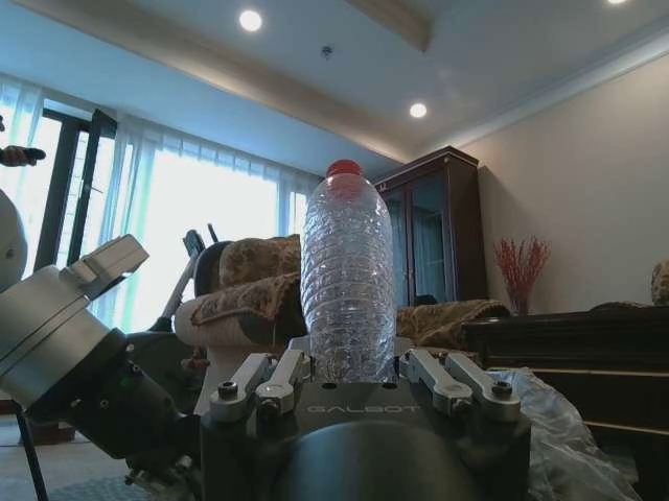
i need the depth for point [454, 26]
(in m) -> about 2.736 m
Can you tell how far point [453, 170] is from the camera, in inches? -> about 133.1 in
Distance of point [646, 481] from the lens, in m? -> about 1.224 m
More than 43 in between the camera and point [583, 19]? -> yes
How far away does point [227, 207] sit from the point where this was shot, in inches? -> about 157.8 in
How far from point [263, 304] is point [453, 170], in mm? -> about 2652 mm
